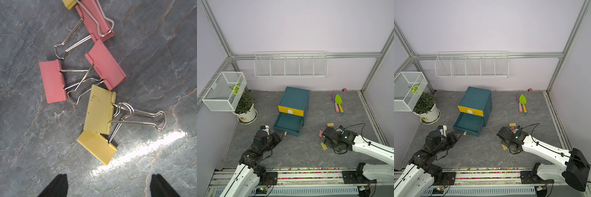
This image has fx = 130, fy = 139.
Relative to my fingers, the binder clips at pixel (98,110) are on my left.
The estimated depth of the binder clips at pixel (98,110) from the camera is 0.153 m.
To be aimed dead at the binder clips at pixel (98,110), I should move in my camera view up.
